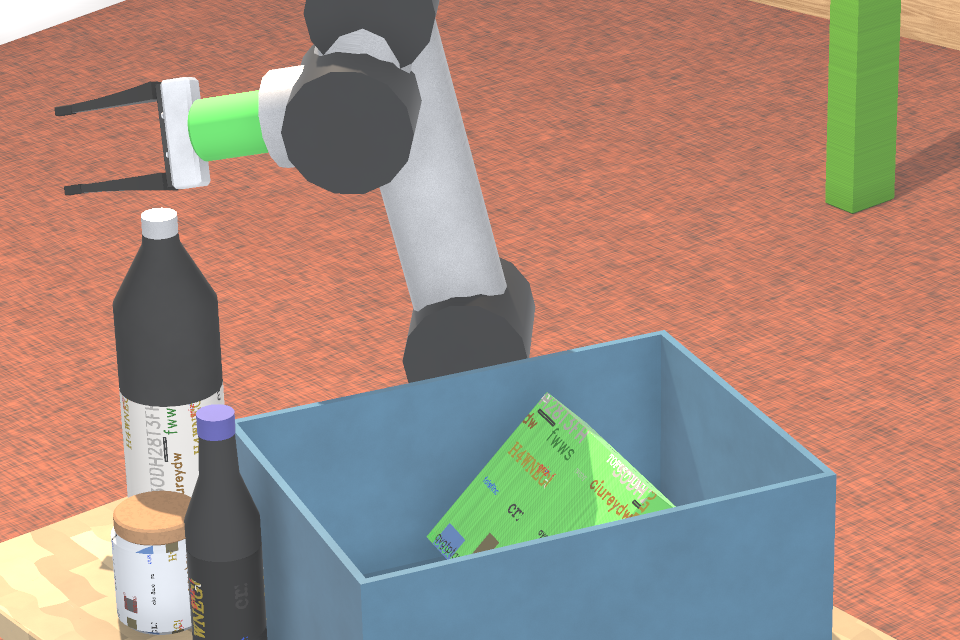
How far is the jar at column 151, row 562 from where the picture was taken? Use a full sentence.
Answer:
The distance from the camera to the jar at column 151, row 562 is 2.52 metres.
How far is the bottle at column 223, row 539 from me, looking through this camera? Use a full sentence.
Answer:
The camera is separated from the bottle at column 223, row 539 by 2.42 metres.
The spot at column 886, row 57 from the jar at column 151, row 562, distance? Use a full sentence.
Answer:
Between the spot at column 886, row 57 and the jar at column 151, row 562, the distance is 2.66 metres.
How far from the camera would you say the spot at column 599, row 466 is? Use a full sentence.
Answer:
In camera coordinates, the spot at column 599, row 466 has a depth of 2.51 metres.
quick check: the spot at column 499, row 421 or the spot at column 858, row 253 closer to cam? Use a full sentence.
Answer:
Measured from the camera, the closer of the spot at column 499, row 421 and the spot at column 858, row 253 is the spot at column 499, row 421.
